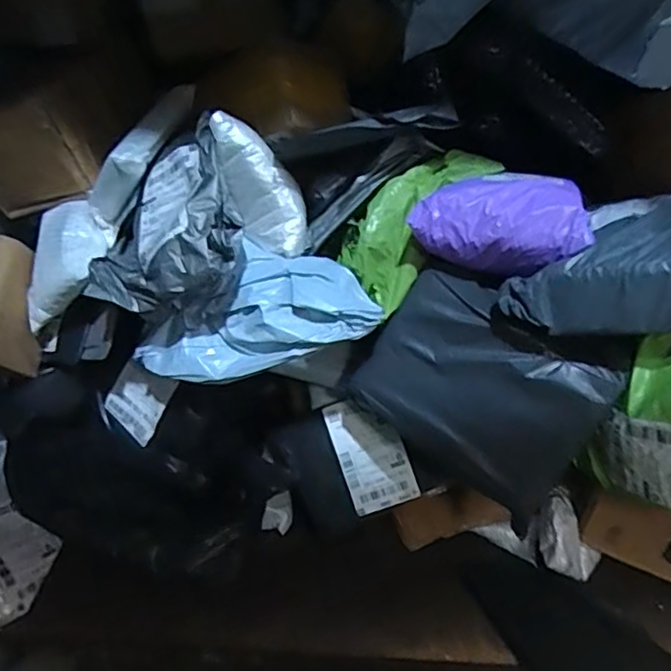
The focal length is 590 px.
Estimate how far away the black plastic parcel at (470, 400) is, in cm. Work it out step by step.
Edge pixels: (396, 311), (584, 444)
Actual size ≈ 21.9 cm
Apparent size = √((584 − 396)² + (444 − 311)²) = 230 px
Depth = focal length × actual size / apparent size = 590 × 21.9 / 230 = 56.2 cm
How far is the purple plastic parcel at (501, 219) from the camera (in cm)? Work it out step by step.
Edge pixels: (414, 238), (587, 210)
Actual size ≈ 15.9 cm
Apparent size = √((587 − 414)² + (238 − 210)²) = 175 px
Depth = focal length × actual size / apparent size = 590 × 15.9 / 175 = 53.6 cm
